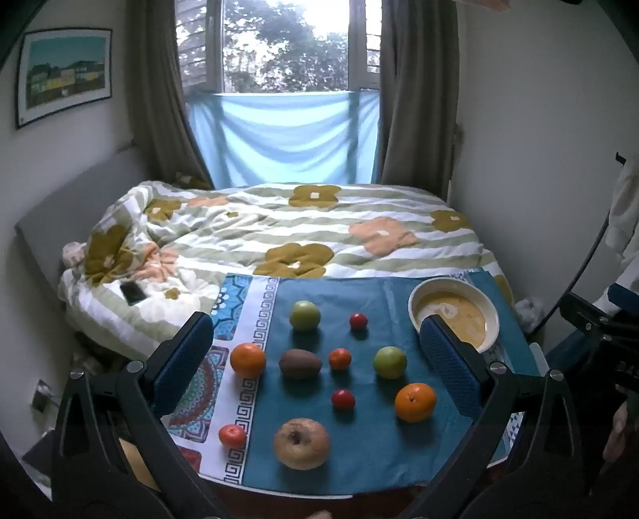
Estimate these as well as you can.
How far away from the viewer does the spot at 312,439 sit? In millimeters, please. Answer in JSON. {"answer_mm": 218}
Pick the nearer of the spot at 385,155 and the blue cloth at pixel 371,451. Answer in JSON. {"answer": "blue cloth at pixel 371,451"}
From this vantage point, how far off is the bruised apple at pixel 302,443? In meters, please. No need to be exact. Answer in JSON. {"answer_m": 0.22}
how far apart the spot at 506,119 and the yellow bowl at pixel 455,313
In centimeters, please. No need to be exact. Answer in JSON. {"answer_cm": 106}
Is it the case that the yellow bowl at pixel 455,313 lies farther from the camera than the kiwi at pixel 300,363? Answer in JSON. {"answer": true}
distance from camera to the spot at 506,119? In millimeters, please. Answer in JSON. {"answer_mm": 818}
